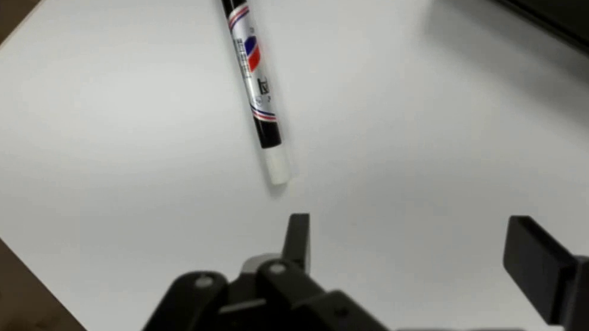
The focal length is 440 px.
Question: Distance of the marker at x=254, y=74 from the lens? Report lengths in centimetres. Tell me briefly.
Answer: The marker at x=254, y=74 lies at roughly 30 centimeters from the camera.

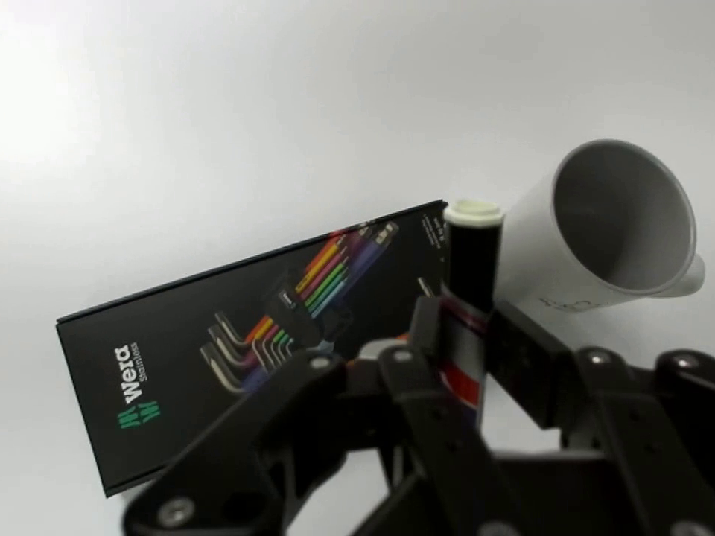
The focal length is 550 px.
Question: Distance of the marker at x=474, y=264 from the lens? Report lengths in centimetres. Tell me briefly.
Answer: The marker at x=474, y=264 lies at roughly 15 centimeters from the camera.

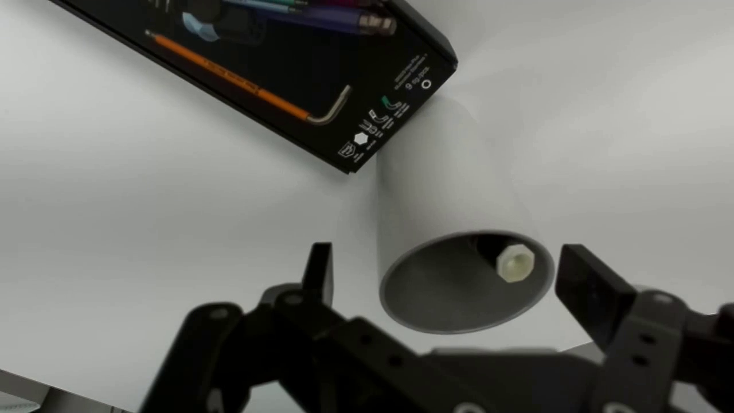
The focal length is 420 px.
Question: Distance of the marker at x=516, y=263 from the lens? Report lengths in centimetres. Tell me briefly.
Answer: The marker at x=516, y=263 lies at roughly 17 centimeters from the camera.

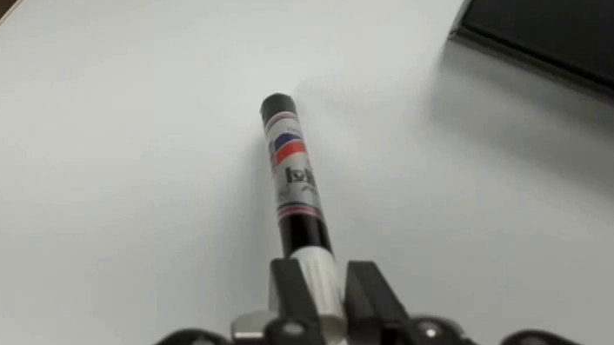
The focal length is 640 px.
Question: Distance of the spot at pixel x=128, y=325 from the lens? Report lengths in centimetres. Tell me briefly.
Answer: The spot at pixel x=128, y=325 lies at roughly 32 centimeters from the camera.

